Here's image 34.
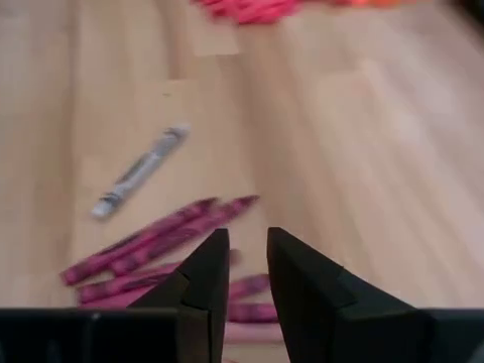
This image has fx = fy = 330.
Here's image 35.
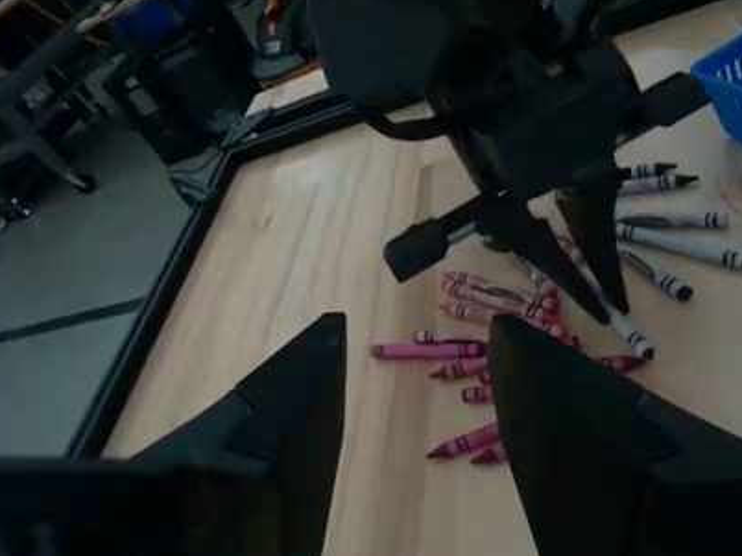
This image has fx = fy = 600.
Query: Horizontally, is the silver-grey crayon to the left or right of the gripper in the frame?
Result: right
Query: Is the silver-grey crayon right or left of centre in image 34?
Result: left
